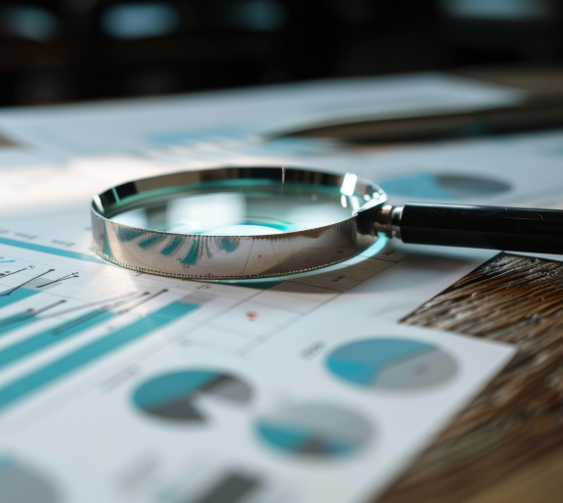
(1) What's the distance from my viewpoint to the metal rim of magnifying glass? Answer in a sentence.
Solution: The picture puts the metal rim of magnifying glass at a depth of 24.0 centimeters.
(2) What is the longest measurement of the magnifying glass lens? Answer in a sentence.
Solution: At its longest, the magnifying glass lens measures roughly 7.0 centimeters.
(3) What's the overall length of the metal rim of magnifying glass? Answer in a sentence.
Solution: The overall length of the metal rim of magnifying glass works out to 7.0 centimeters.
